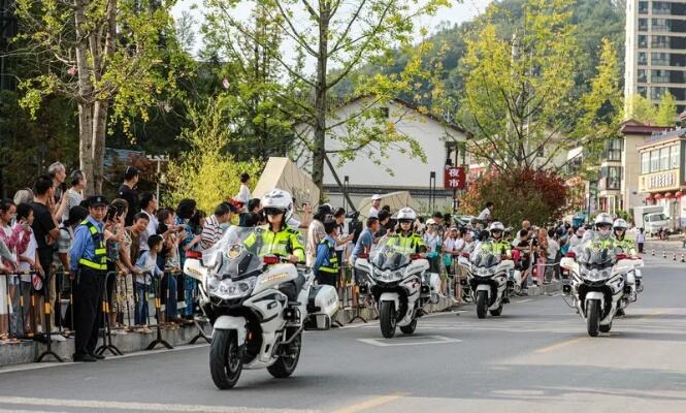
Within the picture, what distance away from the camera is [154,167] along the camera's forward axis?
50406mm

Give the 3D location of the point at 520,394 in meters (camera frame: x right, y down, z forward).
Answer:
(1.67, 1.77, 11.51)

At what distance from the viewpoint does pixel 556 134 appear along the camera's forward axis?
192 ft

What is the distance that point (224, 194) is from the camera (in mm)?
42344

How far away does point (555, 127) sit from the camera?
53.7 m

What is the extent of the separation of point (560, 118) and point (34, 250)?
42590 mm

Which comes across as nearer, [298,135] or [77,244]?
[77,244]

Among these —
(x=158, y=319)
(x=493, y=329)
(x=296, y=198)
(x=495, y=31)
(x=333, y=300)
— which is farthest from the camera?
(x=495, y=31)

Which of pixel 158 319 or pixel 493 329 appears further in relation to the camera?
pixel 493 329

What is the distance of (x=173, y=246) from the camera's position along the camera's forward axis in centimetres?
1691

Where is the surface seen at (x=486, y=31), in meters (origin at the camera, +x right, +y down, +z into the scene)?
(6.17, -7.53, 52.59)

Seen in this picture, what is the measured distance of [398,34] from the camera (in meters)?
32.6

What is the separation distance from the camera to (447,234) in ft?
97.0

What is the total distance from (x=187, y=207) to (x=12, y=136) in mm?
29270

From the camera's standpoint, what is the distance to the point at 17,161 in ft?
142

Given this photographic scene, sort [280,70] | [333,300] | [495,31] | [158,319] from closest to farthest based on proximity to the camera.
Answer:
[333,300], [158,319], [280,70], [495,31]

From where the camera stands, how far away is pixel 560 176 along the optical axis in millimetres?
52375

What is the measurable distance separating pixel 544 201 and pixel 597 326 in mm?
27774

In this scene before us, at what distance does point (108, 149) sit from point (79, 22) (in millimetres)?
28798

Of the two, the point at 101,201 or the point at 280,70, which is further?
the point at 280,70

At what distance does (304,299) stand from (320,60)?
20510 mm

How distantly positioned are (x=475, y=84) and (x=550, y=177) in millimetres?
6288

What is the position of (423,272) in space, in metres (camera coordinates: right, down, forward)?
(1.23, 1.01, 18.75)
